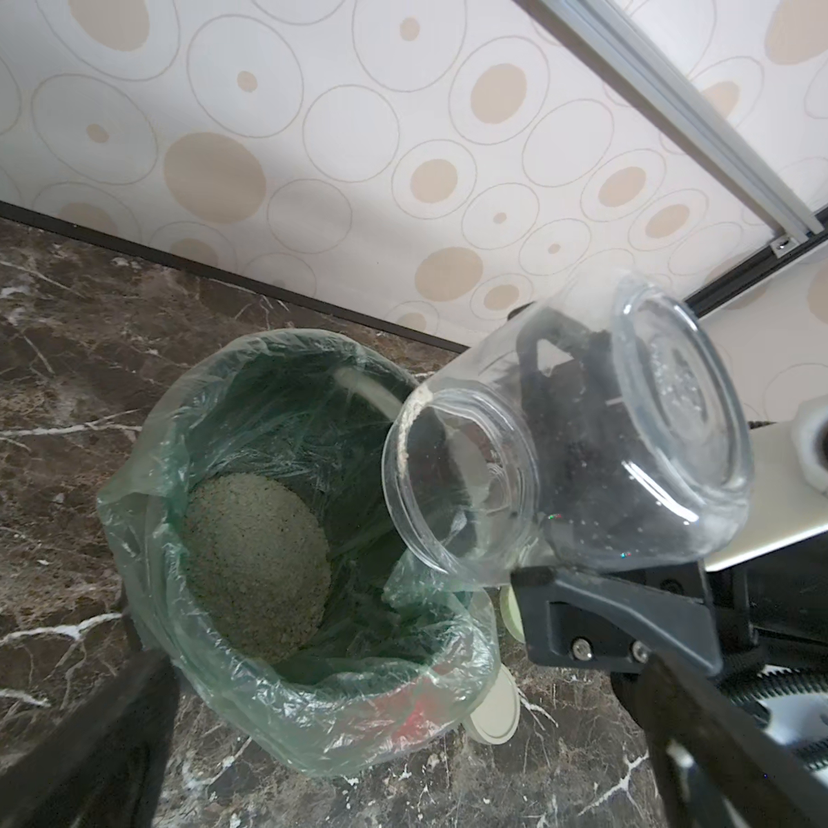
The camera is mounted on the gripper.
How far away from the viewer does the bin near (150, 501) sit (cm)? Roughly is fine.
21
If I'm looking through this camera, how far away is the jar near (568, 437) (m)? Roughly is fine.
0.12
